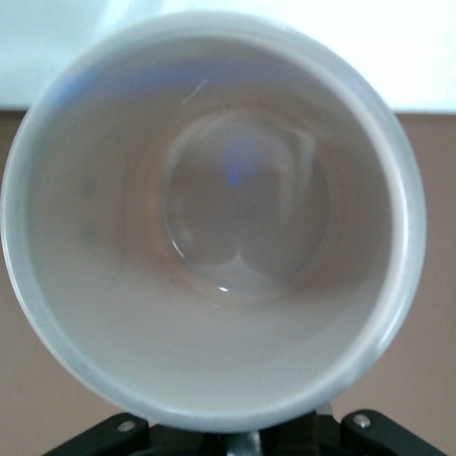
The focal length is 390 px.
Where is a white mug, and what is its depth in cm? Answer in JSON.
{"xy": [213, 220], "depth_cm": 17.2}
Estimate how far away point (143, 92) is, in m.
0.110
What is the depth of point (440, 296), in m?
0.274
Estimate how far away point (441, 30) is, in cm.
25.5
